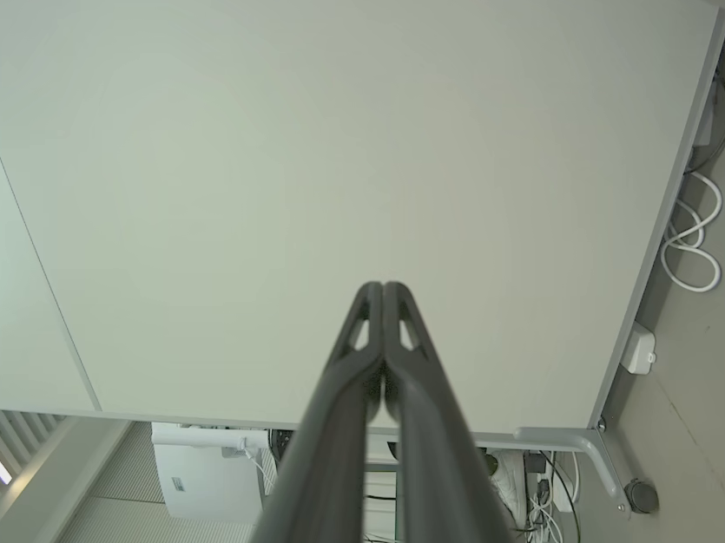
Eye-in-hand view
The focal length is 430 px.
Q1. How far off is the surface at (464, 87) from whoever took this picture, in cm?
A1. It's about 63.3 centimeters away.

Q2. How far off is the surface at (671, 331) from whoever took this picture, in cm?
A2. It's about 77.0 centimeters away.

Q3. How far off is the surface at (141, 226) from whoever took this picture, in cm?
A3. It's about 79.9 centimeters away.

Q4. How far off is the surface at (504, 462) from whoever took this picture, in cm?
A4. It's about 172.4 centimeters away.

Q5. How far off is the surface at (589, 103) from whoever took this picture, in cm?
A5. It's about 62.4 centimeters away.

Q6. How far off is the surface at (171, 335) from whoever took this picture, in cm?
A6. It's about 92.5 centimeters away.

